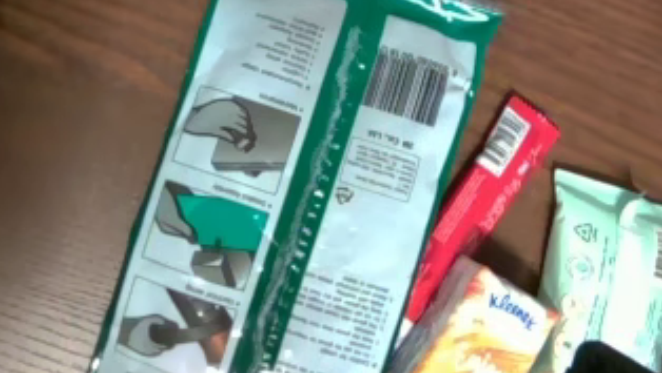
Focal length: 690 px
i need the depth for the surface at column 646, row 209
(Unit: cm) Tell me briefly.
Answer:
Maybe 36.2 centimetres.
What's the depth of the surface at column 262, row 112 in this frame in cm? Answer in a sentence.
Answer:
I'd estimate 32.0 centimetres.
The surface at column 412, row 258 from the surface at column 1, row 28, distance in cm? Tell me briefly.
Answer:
Roughly 22.6 centimetres.
